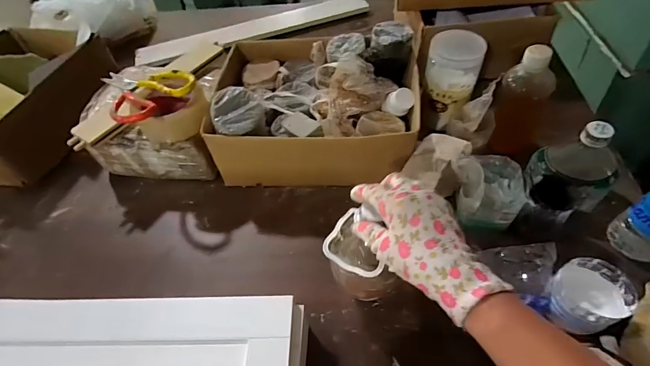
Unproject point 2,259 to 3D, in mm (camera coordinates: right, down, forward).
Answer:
(-484, 115, 528)

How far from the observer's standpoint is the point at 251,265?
0.503 metres

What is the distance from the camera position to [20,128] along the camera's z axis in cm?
57.9

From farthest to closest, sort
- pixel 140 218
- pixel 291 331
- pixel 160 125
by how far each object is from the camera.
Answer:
1. pixel 140 218
2. pixel 160 125
3. pixel 291 331

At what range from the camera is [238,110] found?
499 millimetres

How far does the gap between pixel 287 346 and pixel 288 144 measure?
28.6 cm

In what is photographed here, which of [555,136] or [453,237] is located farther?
[555,136]

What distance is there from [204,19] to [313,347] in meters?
2.028

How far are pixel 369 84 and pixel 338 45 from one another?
11.4 cm

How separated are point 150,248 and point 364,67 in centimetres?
41.2

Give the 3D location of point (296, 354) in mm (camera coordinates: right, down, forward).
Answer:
(-30, 180, 371)

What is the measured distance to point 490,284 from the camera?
0.871ft

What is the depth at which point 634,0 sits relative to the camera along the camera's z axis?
37.64 inches

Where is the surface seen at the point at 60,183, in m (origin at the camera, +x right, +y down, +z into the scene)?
(-0.471, 0.000, 0.629)

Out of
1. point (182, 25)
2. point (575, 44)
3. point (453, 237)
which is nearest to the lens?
point (453, 237)

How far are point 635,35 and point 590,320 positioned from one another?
3.257 feet

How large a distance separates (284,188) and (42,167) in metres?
0.438

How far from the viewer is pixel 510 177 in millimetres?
506

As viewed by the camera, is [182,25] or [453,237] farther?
[182,25]

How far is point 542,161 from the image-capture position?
492 millimetres

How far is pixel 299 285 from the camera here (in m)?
0.479

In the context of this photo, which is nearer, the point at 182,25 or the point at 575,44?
the point at 575,44

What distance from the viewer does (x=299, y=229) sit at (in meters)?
0.531
